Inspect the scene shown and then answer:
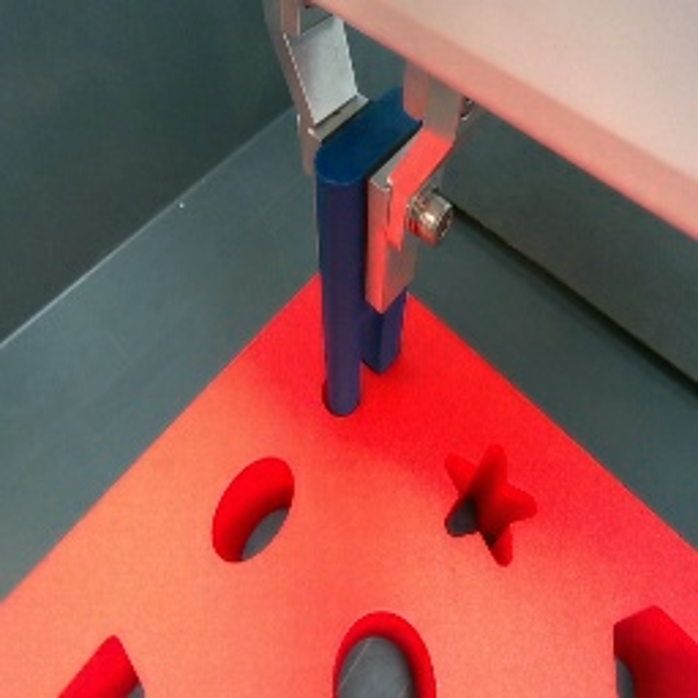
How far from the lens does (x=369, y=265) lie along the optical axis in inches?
5.32

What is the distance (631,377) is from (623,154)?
9.14 inches

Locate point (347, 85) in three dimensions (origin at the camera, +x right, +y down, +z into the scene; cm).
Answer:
(0.2, -6.0, 12.8)

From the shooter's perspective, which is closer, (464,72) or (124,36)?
(464,72)

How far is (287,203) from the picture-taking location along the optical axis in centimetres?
32.0

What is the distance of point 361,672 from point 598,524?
0.361ft

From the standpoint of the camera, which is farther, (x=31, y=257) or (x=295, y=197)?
(x=295, y=197)

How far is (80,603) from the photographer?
6.17 inches

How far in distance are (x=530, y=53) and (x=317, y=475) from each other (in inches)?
5.48

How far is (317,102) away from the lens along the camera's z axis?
0.123 meters

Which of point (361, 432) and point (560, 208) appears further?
point (560, 208)

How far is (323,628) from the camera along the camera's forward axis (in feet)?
0.499

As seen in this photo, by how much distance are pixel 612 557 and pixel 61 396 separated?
11.34 inches

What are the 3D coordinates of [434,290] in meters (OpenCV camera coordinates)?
(0.062, -0.029, 0.282)

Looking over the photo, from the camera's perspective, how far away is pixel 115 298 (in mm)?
284

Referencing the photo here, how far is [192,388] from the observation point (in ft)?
0.829

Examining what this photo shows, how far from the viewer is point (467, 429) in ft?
0.606

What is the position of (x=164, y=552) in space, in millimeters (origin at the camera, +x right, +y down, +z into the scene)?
(-69, 59, 165)

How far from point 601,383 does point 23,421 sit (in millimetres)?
339

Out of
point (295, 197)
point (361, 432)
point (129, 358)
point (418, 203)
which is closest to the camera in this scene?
point (418, 203)

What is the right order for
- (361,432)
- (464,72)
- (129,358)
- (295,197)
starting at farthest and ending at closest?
(295,197)
(129,358)
(361,432)
(464,72)

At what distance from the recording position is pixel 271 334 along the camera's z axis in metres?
0.209

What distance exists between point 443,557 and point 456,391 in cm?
5.7
